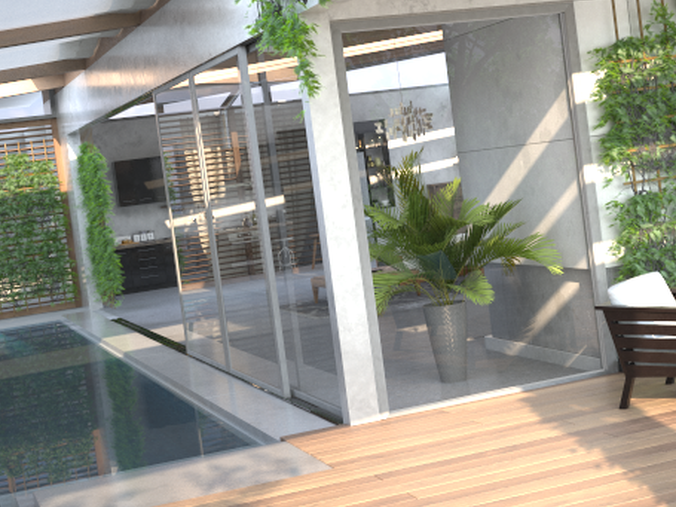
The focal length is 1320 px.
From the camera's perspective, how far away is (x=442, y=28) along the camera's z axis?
350 inches

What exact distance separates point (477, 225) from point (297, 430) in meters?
1.85

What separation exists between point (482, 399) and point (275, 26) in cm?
287

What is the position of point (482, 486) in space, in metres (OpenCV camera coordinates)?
(0.73, 1.18, 6.69)

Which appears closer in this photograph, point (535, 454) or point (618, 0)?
point (535, 454)

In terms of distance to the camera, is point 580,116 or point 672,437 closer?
point 672,437

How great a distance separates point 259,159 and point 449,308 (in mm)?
2086

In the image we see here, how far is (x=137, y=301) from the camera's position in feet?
69.6

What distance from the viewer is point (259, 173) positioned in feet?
33.2

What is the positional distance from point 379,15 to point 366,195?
47.1 inches

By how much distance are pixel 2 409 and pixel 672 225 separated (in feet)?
20.5

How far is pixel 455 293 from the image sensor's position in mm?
8968

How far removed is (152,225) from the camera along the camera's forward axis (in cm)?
2356

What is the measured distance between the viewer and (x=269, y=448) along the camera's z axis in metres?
8.36

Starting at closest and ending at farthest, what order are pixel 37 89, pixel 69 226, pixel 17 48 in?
1. pixel 17 48
2. pixel 37 89
3. pixel 69 226

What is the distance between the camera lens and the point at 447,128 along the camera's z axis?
8920 millimetres

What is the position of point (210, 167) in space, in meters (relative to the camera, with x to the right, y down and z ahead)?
(-1.11, -0.76, 11.55)

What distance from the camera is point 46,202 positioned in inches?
829

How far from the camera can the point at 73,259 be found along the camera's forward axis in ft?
70.5

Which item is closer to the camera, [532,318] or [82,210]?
[532,318]

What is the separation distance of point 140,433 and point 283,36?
3.36m

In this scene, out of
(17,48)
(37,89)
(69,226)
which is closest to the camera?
(17,48)

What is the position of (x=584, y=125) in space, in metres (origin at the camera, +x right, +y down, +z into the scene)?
(1.74, -0.90, 9.20)
